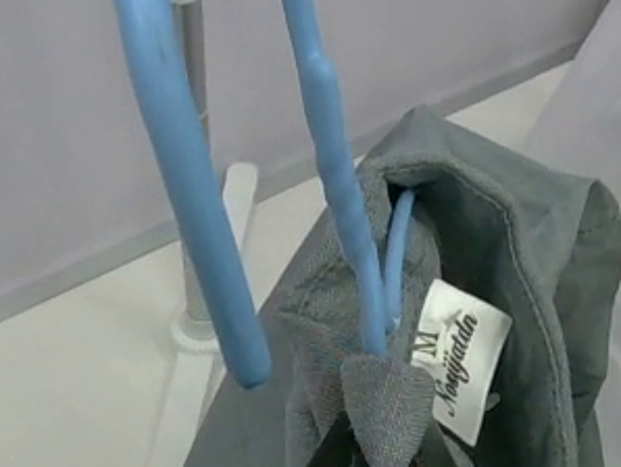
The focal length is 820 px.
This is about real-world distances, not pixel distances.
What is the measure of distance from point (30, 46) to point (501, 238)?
0.480 m

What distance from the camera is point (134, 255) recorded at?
758 millimetres

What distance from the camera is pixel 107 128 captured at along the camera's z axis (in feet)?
2.218

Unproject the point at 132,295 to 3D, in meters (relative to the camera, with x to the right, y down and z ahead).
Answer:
(-0.154, 0.055, 0.722)

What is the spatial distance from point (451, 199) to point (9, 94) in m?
0.485

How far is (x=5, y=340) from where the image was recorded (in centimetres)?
68.9

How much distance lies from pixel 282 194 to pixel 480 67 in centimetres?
28.5

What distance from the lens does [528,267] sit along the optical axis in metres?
0.189

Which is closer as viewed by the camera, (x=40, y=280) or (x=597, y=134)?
(x=597, y=134)

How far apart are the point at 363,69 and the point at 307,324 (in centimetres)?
67.1

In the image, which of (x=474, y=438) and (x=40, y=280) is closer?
(x=474, y=438)

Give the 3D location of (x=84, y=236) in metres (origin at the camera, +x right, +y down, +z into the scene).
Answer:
(-0.198, 0.005, 0.741)

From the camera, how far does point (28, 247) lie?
0.711 meters

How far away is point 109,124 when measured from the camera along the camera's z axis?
2.218 ft

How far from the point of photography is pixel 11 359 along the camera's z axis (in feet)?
2.221

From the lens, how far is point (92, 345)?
68.8cm

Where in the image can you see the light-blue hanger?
[165, 99]

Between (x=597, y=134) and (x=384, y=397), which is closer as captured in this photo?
(x=384, y=397)
